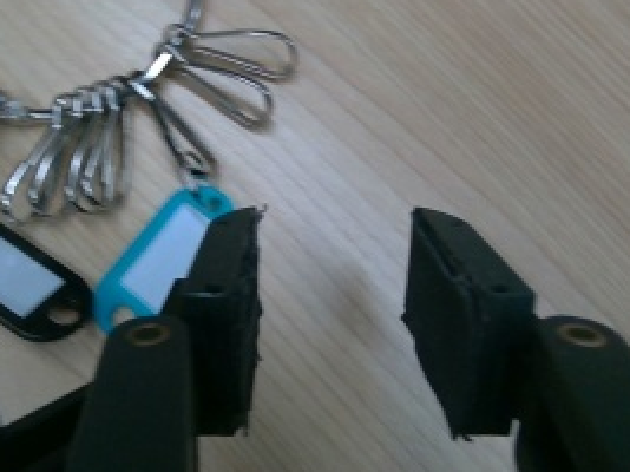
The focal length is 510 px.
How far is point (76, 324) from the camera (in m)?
0.133
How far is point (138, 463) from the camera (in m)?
0.049
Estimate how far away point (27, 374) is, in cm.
13.3
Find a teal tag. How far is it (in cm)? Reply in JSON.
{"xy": [154, 260], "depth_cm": 13.7}
